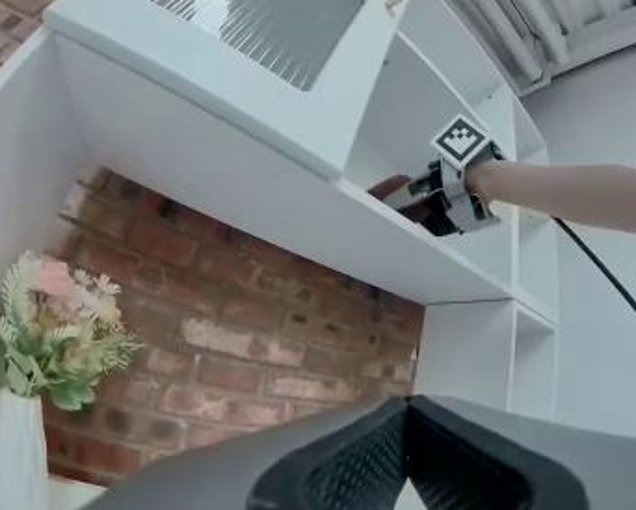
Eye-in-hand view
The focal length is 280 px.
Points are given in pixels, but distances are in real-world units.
[INFO] spatial distance point (562, 408) to point (261, 399): 98.6 cm
[INFO] front-most of point (426, 391), point (473, 281): point (473, 281)
[INFO] point (562, 408) distance from lens: 65.7 cm
[INFO] point-to-point distance point (473, 281)–point (612, 308): 77.3 cm
[INFO] point (261, 399) camera depth: 51.1 cm
[INFO] point (385, 382) distance from lens: 64.3 cm
[INFO] closest between point (145, 300) and point (612, 308): point (145, 300)
